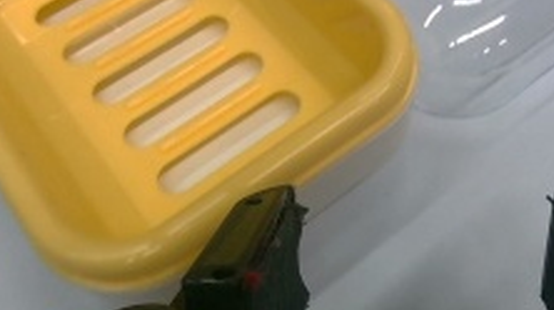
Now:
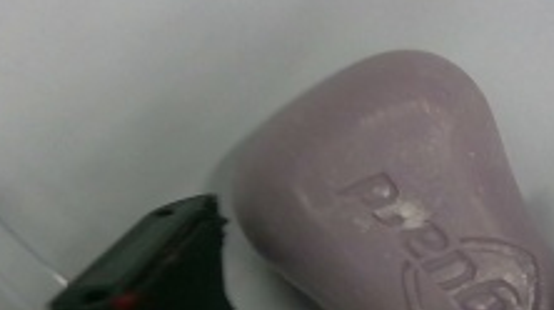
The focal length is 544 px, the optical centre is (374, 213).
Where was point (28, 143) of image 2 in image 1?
out of view
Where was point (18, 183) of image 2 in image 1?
out of view
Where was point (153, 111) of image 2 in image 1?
out of view
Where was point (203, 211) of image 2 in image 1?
on the gripper
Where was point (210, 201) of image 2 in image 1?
on the gripper
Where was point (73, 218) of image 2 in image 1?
out of view
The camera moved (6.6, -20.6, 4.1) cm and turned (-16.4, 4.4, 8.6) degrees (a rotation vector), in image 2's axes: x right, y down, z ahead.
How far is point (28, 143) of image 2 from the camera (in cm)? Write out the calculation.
In image 1: out of view, so can't triangulate
Depth ≈ 11.9 cm
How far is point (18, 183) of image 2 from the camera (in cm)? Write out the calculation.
In image 1: out of view, so can't triangulate
Depth ≈ 11.8 cm
